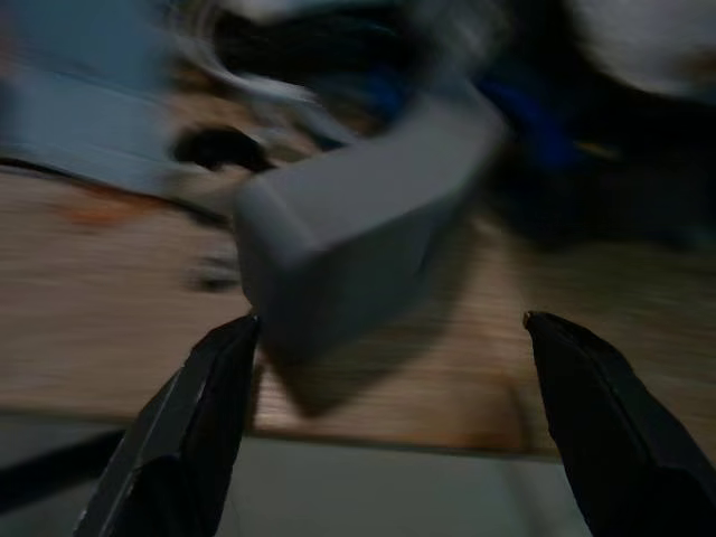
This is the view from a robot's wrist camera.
Input: Please determine whether the surface at (x=387, y=374) is closer to the camera than the surface at (x=239, y=408). (Y/N)
Output: N
Input: Checking: how far is the grey block at (x=358, y=218) from my camera right now in inches? Roughly is fine.
Output: Approximately 4 inches
Input: What is the distance between the camera and the surface at (x=367, y=397) in inches? Roughly is fine.
Output: Approximately 5 inches
